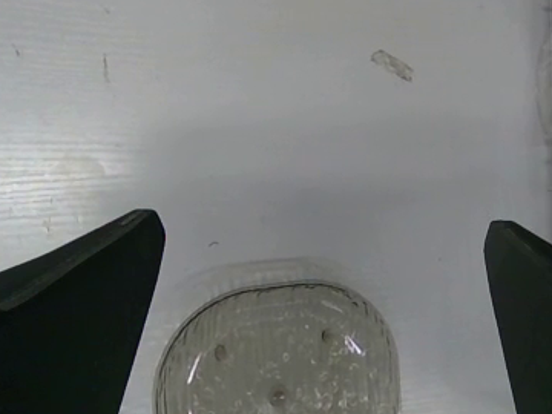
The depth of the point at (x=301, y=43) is 36.6 centimeters.
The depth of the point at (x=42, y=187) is 34.3 centimeters.
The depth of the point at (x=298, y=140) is 36.9 centimeters.
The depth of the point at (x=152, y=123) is 35.2 centimeters.
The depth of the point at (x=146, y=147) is 35.2 centimeters.
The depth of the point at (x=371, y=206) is 38.0 centimeters.
